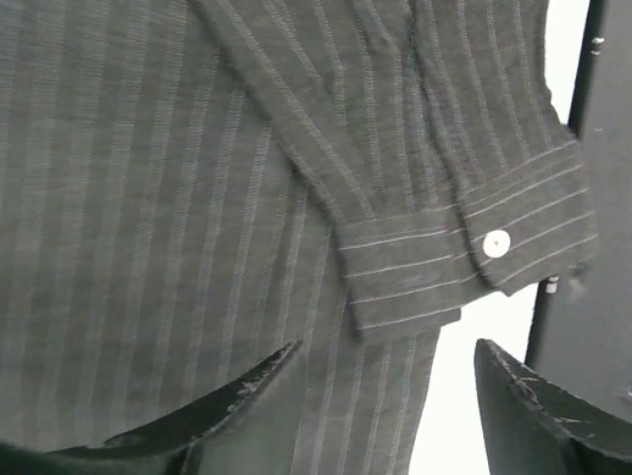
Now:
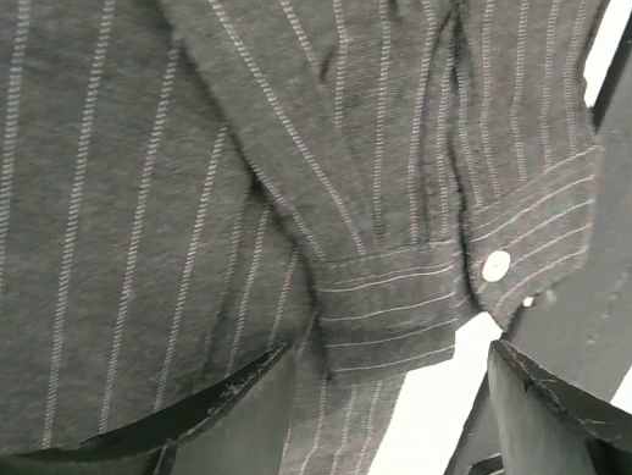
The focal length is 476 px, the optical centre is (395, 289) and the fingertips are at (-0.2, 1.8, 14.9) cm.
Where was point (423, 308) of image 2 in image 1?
[426, 266]
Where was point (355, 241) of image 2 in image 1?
[364, 206]
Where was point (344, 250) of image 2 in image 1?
[357, 213]
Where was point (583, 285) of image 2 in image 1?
[611, 277]
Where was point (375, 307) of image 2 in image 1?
[387, 263]
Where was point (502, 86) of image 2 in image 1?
[466, 93]
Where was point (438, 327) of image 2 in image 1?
[442, 287]
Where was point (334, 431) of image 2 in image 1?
[372, 385]
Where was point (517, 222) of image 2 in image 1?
[509, 204]
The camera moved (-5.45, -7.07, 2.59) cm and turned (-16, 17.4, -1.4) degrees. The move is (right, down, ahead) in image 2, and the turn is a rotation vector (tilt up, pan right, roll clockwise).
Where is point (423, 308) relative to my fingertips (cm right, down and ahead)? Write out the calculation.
In image 1: (426, 266)
Lens distortion: small
Without the rotation = (426, 266) rotated by (16, -17.4, 1.4) degrees = (278, 123)
Disparity in y = 123 - 308 = -185 px
Pixels from centre = 123 - 289 = -166 px
Depth = (focal length * move down - pixels from centre * move ahead) / disparity = (476 * (-7.07) - (-166) * 2.59) / (-185) = (-3365.32 - (-429.94)) / (-185) = -2935.38 / (-185) = 15.9 cm
Right of the camera = (x - centre x) * depth / focal length = (423 - 395) * 15.9 / 476 = 0.9 cm
Down from the camera = (y - centre y) * depth / focal length = (308 - 289) * 15.9 / 476 = 0.6 cm
Offset = (right, down, depth) - fingertips = (0.9, 0.6, 15.9) - (-0.2, 1.8, 14.9) = (1.1, -1.2, 1.0) cm
Would closing now pinch that exact spot? maybe
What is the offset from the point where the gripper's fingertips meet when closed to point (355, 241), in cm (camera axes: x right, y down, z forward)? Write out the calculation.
In image 1: (364, 206)
Lens distortion: small
Without the rotation = (364, 206) rotated by (16, -17.4, 1.4) degrees = (203, 42)
Disparity in y = 42 - 241 = -199 px
Pixels from centre = 42 - 289 = -247 px
Depth = (focal length * move down - pixels from centre * move ahead) / disparity = (476 * (-7.07) - (-247) * 2.59) / (-199) = (-3365.32 - (-639.73)) / (-199) = -2725.59 / (-199) = 13.7 cm
Right of the camera = (x - centre x) * depth / focal length = (355 - 395) * 13.7 / 476 = -1.2 cm
Down from the camera = (y - centre y) * depth / focal length = (241 - 289) * 13.7 / 476 = -1.4 cm
Offset = (right, down, depth) - fingertips = (-1.2, -1.4, 13.7) - (-0.2, 1.8, 14.9) = (-1.0, -3.2, -1.2) cm
Would closing now pinch that exact spot? no
